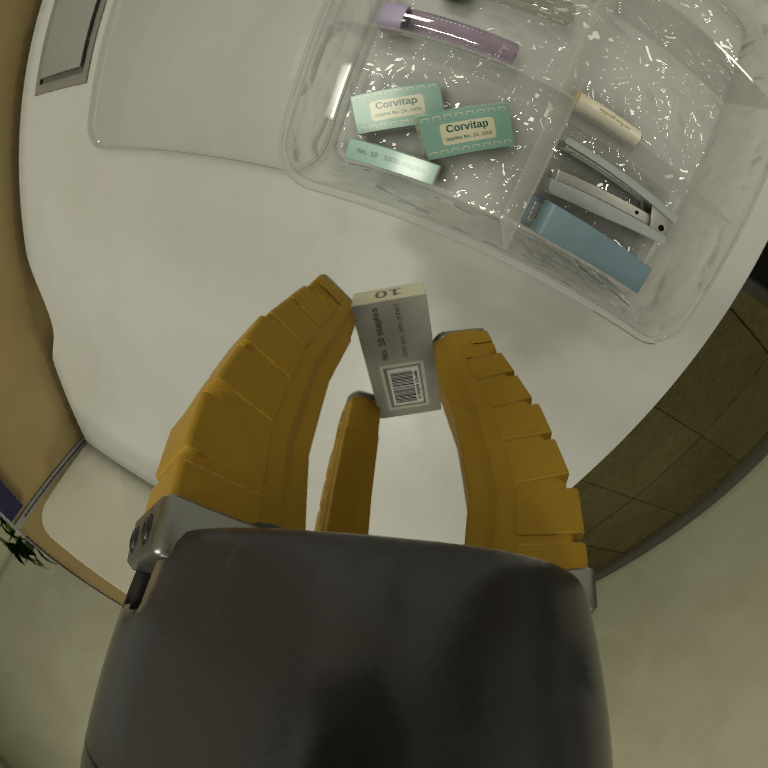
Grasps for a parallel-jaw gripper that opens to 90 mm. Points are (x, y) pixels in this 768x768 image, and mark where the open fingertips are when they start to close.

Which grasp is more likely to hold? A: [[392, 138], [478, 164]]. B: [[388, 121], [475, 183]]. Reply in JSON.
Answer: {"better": "B", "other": "finger_hits_object"}

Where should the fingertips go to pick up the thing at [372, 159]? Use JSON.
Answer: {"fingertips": [[419, 105], [449, 196]]}

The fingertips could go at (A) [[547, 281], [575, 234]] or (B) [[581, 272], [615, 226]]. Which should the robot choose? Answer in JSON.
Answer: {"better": "B", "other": "finger_hits_object"}

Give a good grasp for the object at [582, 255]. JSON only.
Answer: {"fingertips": [[571, 267], [601, 214]]}

